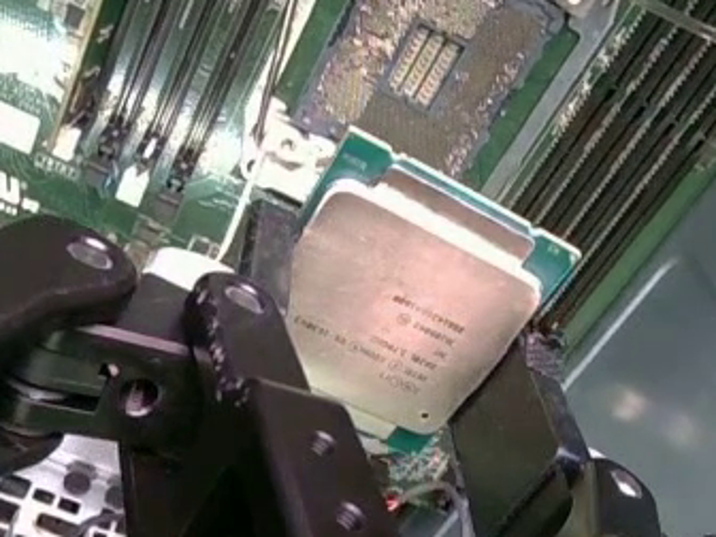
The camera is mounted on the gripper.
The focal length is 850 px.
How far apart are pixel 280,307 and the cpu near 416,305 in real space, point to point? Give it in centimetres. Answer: 3.3 cm
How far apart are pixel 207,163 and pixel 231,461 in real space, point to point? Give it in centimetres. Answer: 16.9 cm
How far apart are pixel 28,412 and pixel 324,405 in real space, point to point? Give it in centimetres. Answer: 3.5 cm
